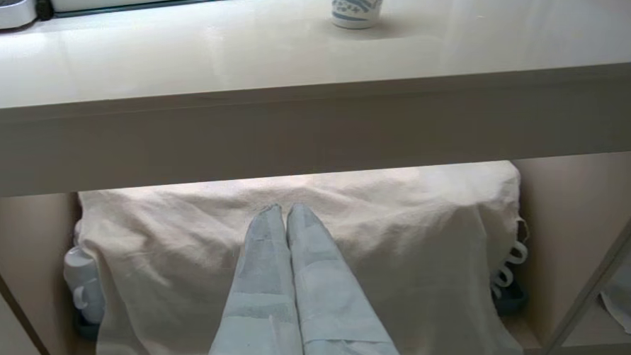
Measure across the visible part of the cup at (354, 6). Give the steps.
Real size ≈ 5.3 cm
Opposite edges: (332, 6), (380, 6)
Size in the image = 380 − 332 = 48 px
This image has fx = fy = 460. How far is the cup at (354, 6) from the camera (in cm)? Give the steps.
Distance = focal length × real size ÷ size in the image = 460 × 5.3 ÷ 48 = 50.8 cm
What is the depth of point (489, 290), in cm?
74.9
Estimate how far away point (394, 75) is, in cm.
42.7
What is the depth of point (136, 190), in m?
0.78
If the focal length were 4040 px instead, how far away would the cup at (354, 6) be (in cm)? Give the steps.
Distance = focal length × real size ÷ size in the image = 4040 × 5.3 ÷ 48 = 446.1 cm
